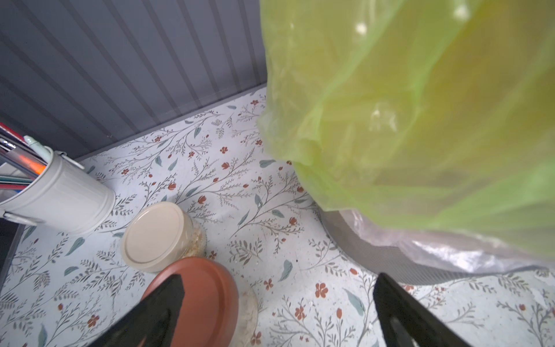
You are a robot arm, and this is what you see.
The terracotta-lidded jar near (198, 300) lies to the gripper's left.
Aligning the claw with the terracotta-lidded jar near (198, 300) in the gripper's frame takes 64 millimeters left and 70 millimeters down.
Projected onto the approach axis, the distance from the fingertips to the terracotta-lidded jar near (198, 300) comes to 36 millimeters.
